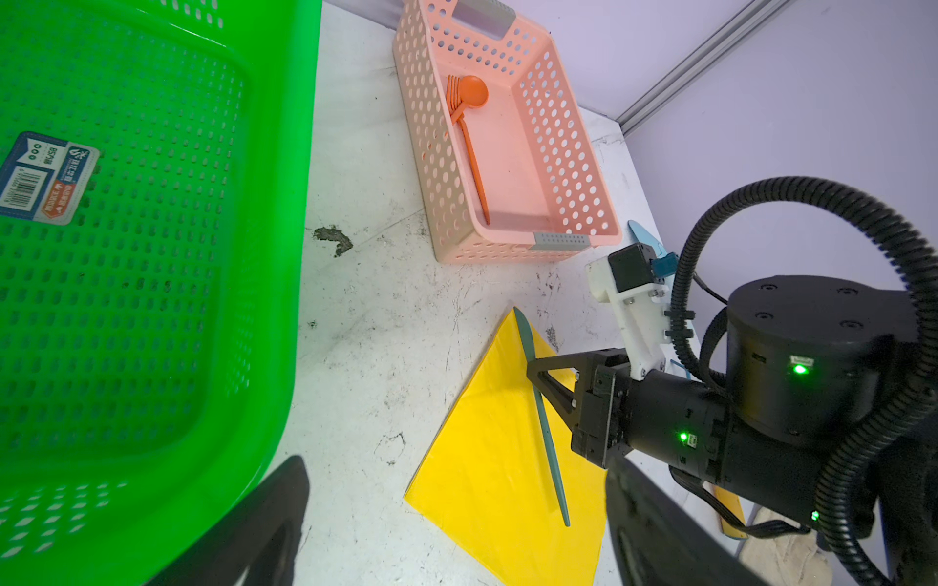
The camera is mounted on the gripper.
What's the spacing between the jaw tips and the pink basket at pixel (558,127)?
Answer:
Around 17.2 inches.
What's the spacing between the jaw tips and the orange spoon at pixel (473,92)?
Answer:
Around 17.2 inches.
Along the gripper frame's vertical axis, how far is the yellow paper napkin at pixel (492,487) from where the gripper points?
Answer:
Down by 7.3 inches.
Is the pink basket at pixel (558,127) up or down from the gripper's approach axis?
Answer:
Up.
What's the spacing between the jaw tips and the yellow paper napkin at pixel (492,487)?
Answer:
Around 8.8 inches.
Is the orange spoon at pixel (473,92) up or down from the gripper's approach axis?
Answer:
Up.
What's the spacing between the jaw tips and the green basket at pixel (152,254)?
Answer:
Around 9.6 inches.
